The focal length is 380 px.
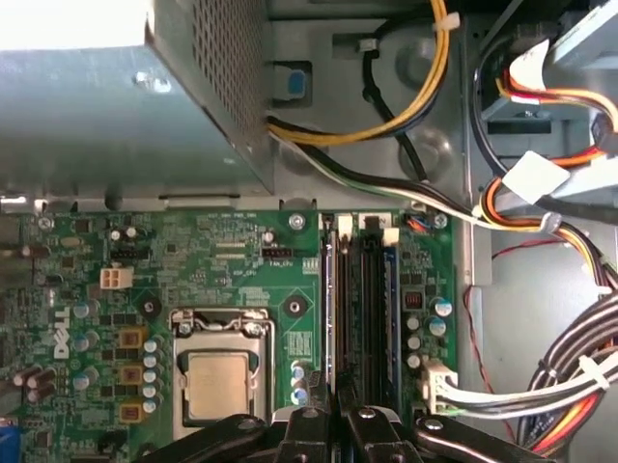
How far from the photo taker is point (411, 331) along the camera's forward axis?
0.603ft

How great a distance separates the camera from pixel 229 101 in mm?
108

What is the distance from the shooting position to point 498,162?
136mm

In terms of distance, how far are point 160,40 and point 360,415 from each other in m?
0.10

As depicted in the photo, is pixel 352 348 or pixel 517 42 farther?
pixel 352 348

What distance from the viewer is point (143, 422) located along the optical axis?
193 mm

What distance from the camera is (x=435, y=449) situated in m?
0.09

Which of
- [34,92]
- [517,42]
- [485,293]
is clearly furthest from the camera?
[485,293]

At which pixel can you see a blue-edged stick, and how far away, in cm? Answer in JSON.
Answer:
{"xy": [389, 309], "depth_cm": 17.3}

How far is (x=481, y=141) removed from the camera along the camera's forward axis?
13.8cm

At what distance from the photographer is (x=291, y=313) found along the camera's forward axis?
194 mm

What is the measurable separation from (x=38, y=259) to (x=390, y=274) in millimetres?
182

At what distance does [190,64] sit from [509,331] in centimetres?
20.5

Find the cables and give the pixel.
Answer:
[541,386]

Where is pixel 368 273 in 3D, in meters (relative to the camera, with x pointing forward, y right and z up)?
(0.185, 0.029, -0.018)

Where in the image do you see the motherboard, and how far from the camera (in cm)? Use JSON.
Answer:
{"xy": [222, 260], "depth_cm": 19.7}

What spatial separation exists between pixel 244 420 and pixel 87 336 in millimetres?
138

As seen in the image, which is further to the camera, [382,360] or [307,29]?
[307,29]

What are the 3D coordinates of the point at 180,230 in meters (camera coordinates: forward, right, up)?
(0.199, -0.066, 0.004)

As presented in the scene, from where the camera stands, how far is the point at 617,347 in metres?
0.14
